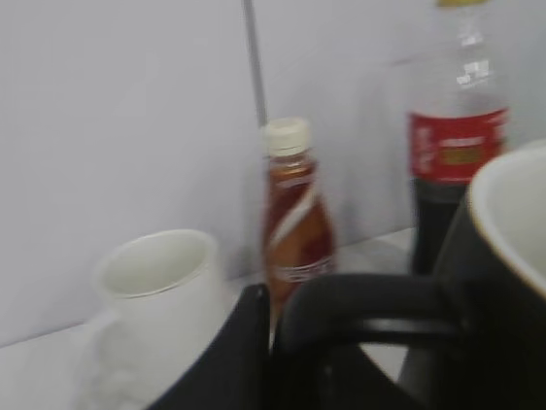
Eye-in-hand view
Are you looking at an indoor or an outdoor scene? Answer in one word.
Indoors
Depth estimate for the spot at pixel x=310, y=194, please. No need to be exact.
33 cm
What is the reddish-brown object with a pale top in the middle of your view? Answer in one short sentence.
It is a bottle that looks like it holds sauce.
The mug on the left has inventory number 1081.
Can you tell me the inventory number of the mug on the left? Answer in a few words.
Number 1081
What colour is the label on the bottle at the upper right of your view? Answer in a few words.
Red
